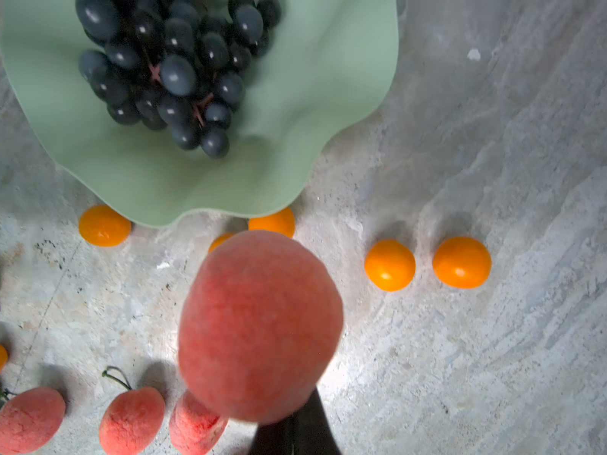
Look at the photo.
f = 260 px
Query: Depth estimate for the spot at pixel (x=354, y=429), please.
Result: 201 mm
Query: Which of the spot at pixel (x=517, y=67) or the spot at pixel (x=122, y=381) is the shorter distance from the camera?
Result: The spot at pixel (x=517, y=67)
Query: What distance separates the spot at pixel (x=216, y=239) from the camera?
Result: 190 mm
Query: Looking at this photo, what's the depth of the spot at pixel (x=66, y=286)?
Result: 212 mm
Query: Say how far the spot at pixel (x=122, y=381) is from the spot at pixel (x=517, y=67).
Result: 376 mm
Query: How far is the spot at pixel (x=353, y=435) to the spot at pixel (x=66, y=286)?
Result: 263 mm
